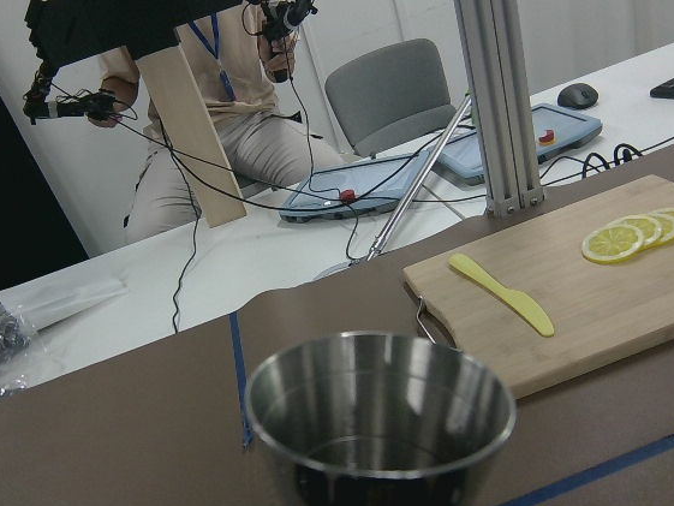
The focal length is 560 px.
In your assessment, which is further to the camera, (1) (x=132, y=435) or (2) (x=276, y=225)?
(2) (x=276, y=225)

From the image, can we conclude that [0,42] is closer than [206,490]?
No

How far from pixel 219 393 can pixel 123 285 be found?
65.1cm

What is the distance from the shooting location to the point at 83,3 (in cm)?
106.4

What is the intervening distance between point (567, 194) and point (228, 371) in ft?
1.561

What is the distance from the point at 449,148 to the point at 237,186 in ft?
1.583

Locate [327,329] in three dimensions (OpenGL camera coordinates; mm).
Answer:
(-11, -86, -626)

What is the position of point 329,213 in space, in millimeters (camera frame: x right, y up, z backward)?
(-15, 80, -1127)

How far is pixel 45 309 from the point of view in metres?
1.055

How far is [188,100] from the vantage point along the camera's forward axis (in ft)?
3.879

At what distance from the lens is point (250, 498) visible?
0.453 m

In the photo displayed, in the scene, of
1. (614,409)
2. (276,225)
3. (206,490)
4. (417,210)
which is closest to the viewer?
(614,409)

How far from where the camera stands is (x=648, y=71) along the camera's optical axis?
1.366m

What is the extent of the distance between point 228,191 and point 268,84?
1.846 feet

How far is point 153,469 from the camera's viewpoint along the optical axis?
0.512m

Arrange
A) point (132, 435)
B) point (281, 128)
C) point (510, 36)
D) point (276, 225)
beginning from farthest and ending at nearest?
point (281, 128)
point (276, 225)
point (510, 36)
point (132, 435)

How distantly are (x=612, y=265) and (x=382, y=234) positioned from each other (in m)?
0.453

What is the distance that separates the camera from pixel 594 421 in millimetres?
425

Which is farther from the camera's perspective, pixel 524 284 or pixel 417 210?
pixel 417 210

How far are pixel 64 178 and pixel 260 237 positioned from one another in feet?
5.292

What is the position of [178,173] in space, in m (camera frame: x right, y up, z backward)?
(-0.432, 0.216, -1.516)

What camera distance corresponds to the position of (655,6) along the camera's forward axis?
2360 millimetres

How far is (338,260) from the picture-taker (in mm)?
986
